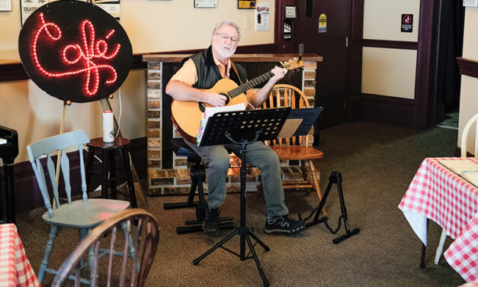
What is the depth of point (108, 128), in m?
3.574
